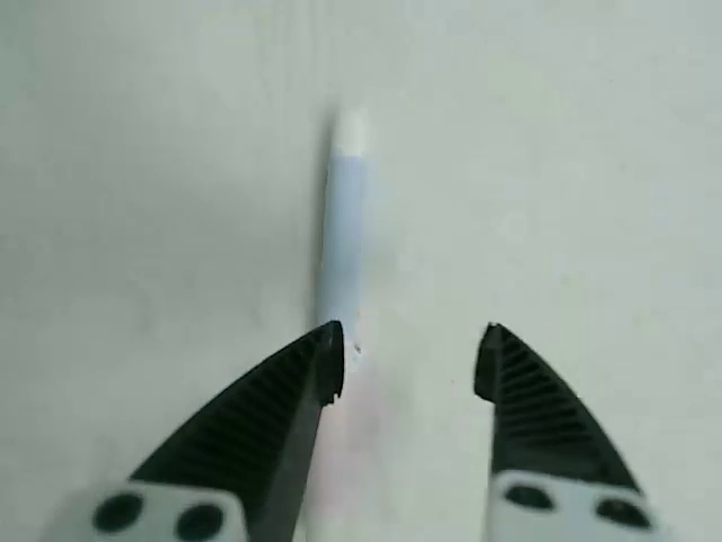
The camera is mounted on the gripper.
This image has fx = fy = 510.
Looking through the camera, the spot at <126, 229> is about 17 cm away.
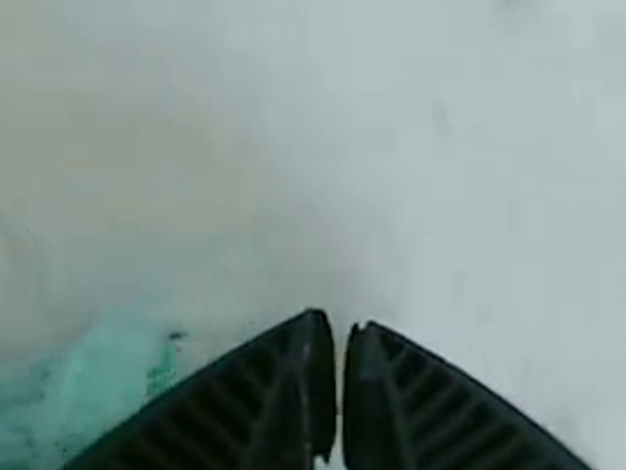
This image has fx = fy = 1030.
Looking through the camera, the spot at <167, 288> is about 16 cm away.
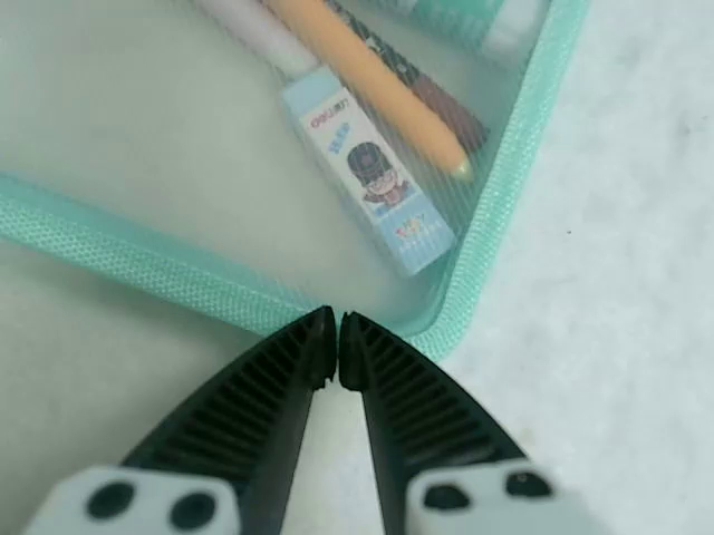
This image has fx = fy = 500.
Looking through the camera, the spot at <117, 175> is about 15 cm away.
